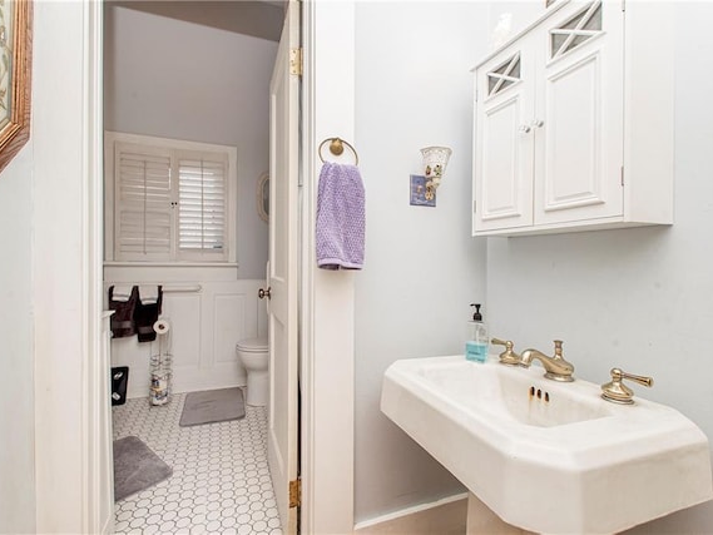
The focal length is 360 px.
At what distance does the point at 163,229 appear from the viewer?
2.78 metres

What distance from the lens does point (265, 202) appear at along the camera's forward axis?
3.06 m

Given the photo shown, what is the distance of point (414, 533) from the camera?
136cm

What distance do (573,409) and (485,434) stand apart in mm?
372

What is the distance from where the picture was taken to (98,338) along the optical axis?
1047 millimetres

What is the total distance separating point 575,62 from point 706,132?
0.35m

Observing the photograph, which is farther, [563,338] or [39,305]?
[563,338]

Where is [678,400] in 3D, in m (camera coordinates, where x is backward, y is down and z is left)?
(-0.91, 0.33, -0.79)

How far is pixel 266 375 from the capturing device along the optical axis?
257 cm

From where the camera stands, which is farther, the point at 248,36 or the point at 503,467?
the point at 248,36

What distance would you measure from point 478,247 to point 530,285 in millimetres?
255

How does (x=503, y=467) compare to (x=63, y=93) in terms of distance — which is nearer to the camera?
(x=503, y=467)

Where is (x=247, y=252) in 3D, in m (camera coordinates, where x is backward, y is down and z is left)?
(-3.02, -0.13, 0.92)

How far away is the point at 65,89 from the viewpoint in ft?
3.18

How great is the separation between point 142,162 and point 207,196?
514 millimetres

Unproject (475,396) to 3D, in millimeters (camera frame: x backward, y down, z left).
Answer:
(-1199, 427, -392)

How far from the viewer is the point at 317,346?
3.94 ft

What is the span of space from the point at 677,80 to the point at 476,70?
1.92 feet

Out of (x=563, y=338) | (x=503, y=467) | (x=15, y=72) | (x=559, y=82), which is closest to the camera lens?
(x=503, y=467)

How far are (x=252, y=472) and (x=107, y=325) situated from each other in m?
1.06

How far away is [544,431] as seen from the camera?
28.4 inches

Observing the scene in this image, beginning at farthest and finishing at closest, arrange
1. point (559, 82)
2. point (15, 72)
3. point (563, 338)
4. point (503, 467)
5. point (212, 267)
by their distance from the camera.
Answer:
1. point (212, 267)
2. point (563, 338)
3. point (559, 82)
4. point (15, 72)
5. point (503, 467)

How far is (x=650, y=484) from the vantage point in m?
0.69
